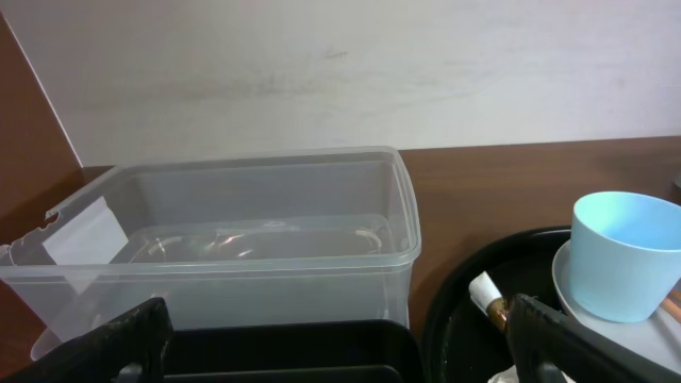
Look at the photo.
After a vertical cut through the gripper's center, which piece, left or right, should I keep to get rid of the blue cup at (630, 282)?
=> Left.
Trimming one side off the image so that the part of the plate at (651, 336) is cut out, which side goes, the right or left?
=> Right.
Mirror this picture across its horizontal midline: is the plate at (651, 336) now right or left of centre?
=> Right.
